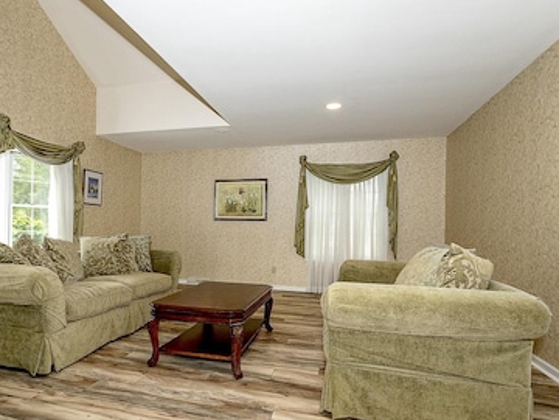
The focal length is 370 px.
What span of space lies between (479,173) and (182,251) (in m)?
4.35

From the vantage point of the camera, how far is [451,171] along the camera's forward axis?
213 inches

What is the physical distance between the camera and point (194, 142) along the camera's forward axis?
554 cm

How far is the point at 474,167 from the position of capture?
174 inches

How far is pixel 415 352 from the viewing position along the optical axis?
1.80 m

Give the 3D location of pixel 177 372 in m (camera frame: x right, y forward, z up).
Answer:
(-0.70, 2.34, -1.11)

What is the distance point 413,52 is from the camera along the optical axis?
2953 millimetres

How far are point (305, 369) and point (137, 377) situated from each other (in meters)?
1.14

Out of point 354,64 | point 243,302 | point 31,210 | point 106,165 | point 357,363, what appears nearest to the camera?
point 357,363

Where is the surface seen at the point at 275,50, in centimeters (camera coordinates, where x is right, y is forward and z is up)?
(-6, 285, 117)

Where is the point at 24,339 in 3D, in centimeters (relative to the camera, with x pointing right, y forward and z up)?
(-168, 214, -85)

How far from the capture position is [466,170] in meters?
4.71

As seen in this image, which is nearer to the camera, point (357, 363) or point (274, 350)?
point (357, 363)

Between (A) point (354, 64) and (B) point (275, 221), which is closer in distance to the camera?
(A) point (354, 64)

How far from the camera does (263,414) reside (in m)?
1.86

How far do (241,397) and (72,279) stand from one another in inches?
75.9

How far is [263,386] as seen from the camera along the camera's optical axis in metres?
2.21

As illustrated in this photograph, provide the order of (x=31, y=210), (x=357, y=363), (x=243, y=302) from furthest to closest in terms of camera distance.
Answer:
(x=31, y=210) → (x=243, y=302) → (x=357, y=363)

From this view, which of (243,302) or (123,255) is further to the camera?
(123,255)

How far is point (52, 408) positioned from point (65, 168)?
3353 mm

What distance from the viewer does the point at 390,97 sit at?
3925 mm

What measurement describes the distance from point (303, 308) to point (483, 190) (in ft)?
7.59

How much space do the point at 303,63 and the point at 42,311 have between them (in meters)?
2.65
